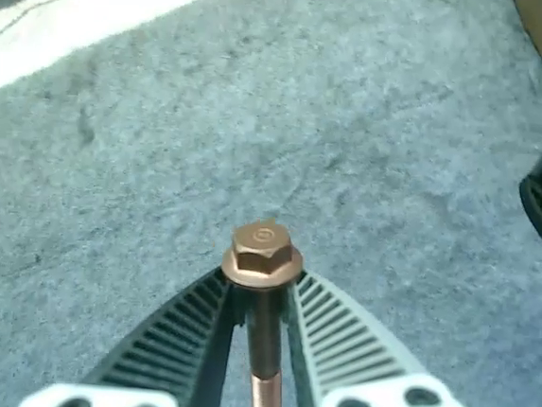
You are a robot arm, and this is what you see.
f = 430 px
Checking point 341,187 against the copper-coloured bolt at 263,259, the farther from the camera turns out to be point 341,187.
Of point 478,260 and point 21,182, the one nearer the lens is point 478,260.
The camera is separated from point 411,70 by 28.1 cm.
In the depth comparison of point 51,242 and point 254,353, the closer one is point 254,353.
From the viewpoint of this photo, point 366,168 is 28.1 cm away.
